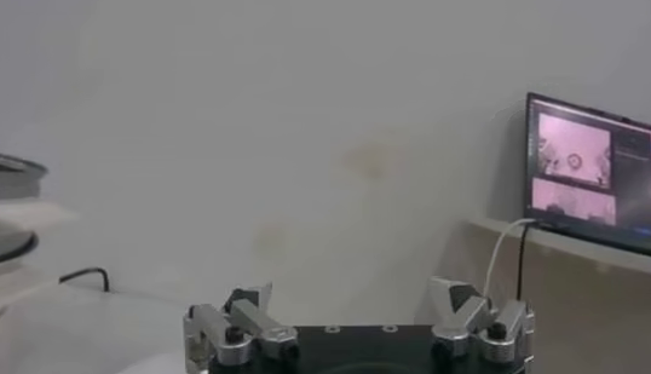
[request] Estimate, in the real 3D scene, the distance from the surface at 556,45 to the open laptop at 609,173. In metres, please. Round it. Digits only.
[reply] 0.27
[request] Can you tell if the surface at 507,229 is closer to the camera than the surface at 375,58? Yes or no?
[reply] Yes
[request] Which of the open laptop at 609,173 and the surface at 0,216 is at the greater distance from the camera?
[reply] open laptop at 609,173
